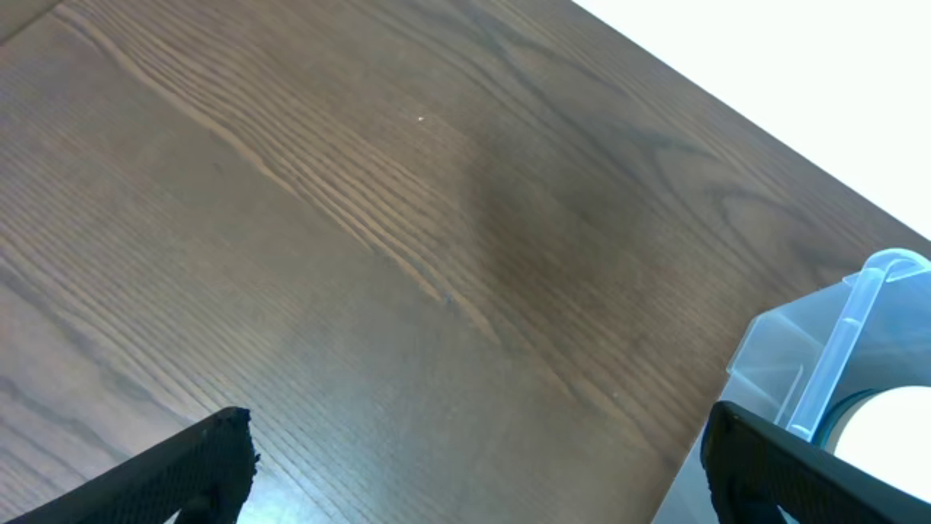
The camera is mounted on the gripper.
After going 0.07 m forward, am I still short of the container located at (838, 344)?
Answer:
yes
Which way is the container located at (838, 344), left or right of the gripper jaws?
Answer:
right
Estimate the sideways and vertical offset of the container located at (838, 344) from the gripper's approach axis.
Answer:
right 0.229 m; down 0.100 m
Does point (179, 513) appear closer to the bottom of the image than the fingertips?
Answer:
yes
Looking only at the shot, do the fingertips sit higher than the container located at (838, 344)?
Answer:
no
